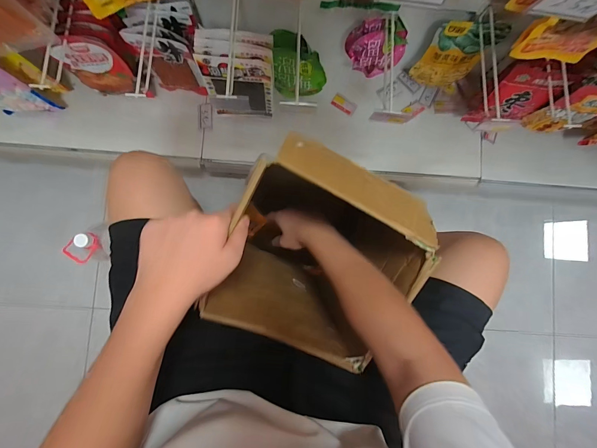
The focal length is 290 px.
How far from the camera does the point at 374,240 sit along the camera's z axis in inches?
19.59

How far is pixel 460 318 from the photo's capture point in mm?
475

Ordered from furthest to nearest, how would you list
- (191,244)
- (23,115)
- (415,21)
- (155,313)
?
(23,115) → (415,21) → (191,244) → (155,313)

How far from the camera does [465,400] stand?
25.9 centimetres

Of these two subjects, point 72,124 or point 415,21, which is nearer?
point 415,21

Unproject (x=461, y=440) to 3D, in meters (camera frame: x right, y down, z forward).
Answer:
(0.133, 0.175, 0.236)

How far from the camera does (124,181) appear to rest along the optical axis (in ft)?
1.468

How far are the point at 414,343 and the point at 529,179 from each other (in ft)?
3.742

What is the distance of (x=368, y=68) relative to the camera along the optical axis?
799 mm

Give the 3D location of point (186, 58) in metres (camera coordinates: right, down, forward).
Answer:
(-0.278, -0.412, 0.719)

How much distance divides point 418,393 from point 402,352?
0.042 meters

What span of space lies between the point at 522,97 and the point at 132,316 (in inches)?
37.49

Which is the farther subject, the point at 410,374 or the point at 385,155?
the point at 385,155

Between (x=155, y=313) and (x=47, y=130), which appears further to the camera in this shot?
(x=47, y=130)

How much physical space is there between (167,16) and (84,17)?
192mm

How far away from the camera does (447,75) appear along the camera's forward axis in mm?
841

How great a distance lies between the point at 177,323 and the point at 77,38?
738 mm

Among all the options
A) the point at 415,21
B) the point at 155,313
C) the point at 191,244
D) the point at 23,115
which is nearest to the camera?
the point at 155,313

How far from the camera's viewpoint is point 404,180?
1135 mm

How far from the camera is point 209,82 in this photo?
0.722m

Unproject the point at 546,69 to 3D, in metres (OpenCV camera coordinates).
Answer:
(0.578, -0.360, 0.674)

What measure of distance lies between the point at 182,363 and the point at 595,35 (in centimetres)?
89.2

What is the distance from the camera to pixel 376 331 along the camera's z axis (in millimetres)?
337
